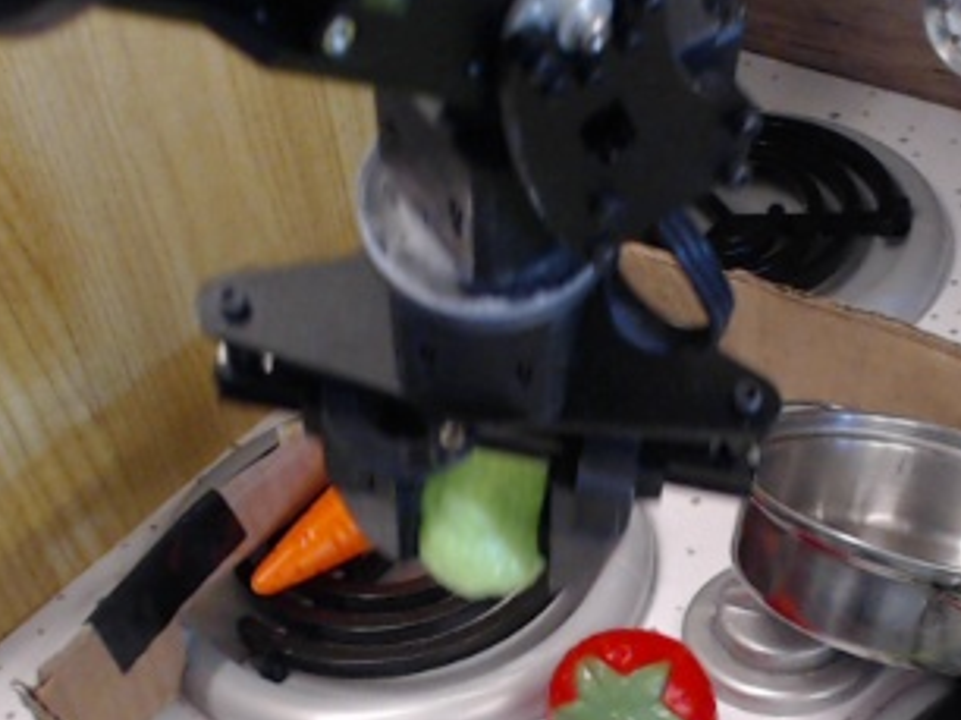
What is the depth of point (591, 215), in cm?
26.3
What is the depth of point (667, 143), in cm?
26.1
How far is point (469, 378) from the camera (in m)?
0.32
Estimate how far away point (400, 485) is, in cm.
37.0
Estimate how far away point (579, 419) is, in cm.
32.7
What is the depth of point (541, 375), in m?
0.31
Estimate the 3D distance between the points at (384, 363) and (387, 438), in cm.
1.9
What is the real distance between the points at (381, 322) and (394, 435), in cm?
2.5
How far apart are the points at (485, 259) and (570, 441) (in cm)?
7.5
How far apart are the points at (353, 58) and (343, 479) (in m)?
0.15
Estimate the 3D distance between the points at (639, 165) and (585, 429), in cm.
7.6
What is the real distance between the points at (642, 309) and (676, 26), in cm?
10.2
